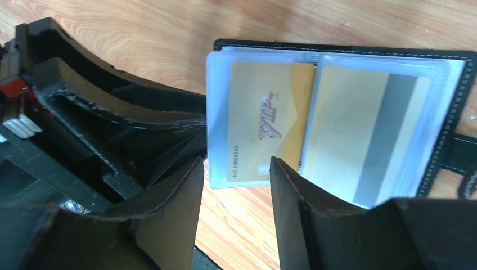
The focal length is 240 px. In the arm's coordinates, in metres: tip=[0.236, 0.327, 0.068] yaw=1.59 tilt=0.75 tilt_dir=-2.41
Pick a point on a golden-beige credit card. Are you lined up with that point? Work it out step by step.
Golden-beige credit card: pixel (270, 85)
Spot straight below the gripper: (241, 152)
Gap right in the picture ≈ 0.015 m
Gap up in the picture ≈ 0.045 m
Picture right, in the arm's axes = (cos(yaw), sin(yaw)) = (cos(1.59), sin(1.59)) = (-0.019, 1.000)
Picture up, in the arm's axes = (-sin(yaw), cos(yaw)) = (-1.000, -0.019)
Move = gap right × picture right + gap up × picture up = 0.015 × (-0.019, 1.000) + 0.045 × (-1.000, -0.019) = (-0.045, 0.014) m
New position = tip + move = (0.236, 0.327) + (-0.045, 0.014) = (0.191, 0.341) m
Length of the move = √((-0.045)² + 0.014²) = 0.047 m
Lined up (within 0.02 m)? 0.047 ≥ 0.02, so no
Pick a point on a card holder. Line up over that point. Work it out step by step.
Card holder: pixel (404, 140)
Spot straight below the gripper: (241, 152)
Gap right in the picture ≈ 0.090 m
Gap up in the picture ≈ 0.017 m
Picture right, in the arm's axes = (cos(yaw), sin(yaw)) = (cos(1.59), sin(1.59)) = (-0.019, 1.000)
Picture up, in the arm's axes = (-sin(yaw), cos(yaw)) = (-1.000, -0.019)
Move = gap right × picture right + gap up × picture up = 0.090 × (-0.019, 1.000) + 0.017 × (-1.000, -0.019) = (-0.019, 0.090) m
New position = tip + move = (0.236, 0.327) + (-0.019, 0.090) = (0.217, 0.417) m
Length of the move = √((-0.019)² + 0.090²) = 0.092 m
Lined up before the move (within 0.02 m)? 0.092 ≥ 0.02, so no
